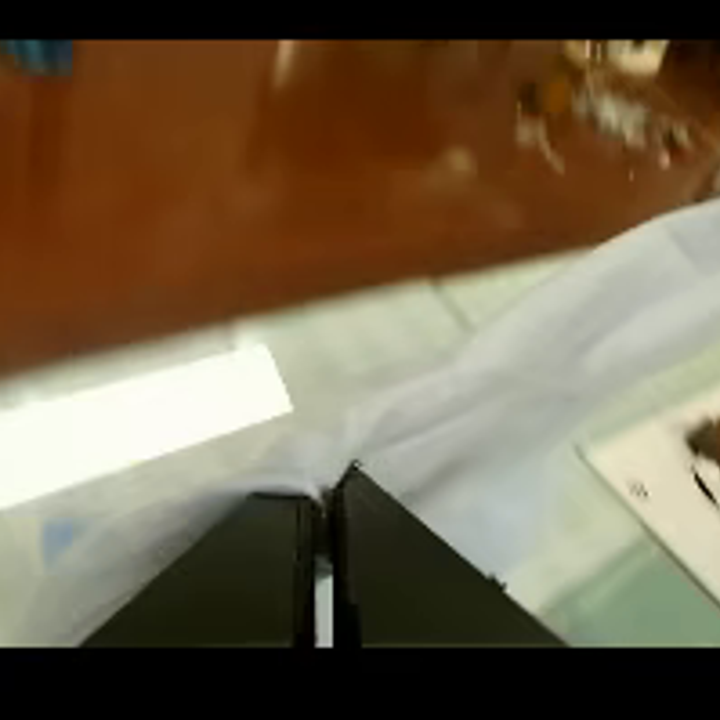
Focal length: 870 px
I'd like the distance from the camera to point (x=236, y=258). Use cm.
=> ~99.0 centimetres
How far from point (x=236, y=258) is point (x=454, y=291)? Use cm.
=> ~29.4 centimetres
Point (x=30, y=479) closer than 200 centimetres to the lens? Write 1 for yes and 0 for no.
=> 1
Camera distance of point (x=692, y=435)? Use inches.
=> ~44.3 inches
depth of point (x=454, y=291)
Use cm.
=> ~112.2 centimetres
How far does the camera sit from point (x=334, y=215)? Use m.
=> ~1.140 metres
